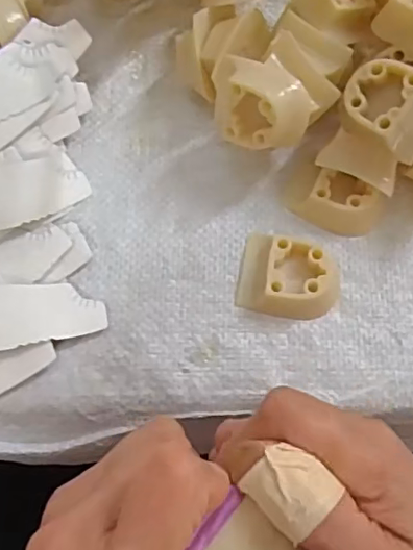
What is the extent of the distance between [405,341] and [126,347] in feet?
0.43

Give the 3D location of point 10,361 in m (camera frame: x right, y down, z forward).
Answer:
(-0.088, 0.039, 0.261)

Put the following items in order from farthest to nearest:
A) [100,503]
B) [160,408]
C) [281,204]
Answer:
[281,204]
[160,408]
[100,503]

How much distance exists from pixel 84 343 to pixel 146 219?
0.07m

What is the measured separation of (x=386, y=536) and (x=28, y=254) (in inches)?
7.43

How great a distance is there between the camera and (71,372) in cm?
26.8

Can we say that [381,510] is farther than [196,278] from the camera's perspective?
No

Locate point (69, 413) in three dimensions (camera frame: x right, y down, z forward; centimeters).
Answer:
(-6.3, 6.3, 26.8)

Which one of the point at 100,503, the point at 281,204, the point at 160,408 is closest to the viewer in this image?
the point at 100,503

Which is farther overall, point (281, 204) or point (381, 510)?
point (281, 204)

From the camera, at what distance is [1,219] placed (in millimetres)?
272

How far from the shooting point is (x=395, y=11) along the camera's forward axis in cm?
26.4

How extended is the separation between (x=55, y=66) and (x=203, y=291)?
0.432 feet

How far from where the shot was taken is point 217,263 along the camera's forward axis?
0.942ft

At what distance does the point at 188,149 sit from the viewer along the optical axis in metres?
0.30

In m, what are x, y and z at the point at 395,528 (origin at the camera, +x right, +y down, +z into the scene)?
(0.056, 0.075, 0.181)

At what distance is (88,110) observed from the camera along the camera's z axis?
294 millimetres

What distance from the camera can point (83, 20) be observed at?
0.32 meters

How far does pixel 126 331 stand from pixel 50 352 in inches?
1.41

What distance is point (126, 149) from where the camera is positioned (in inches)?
11.93

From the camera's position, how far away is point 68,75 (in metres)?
0.28

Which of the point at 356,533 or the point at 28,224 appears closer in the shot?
the point at 356,533

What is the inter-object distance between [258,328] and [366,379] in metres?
0.06
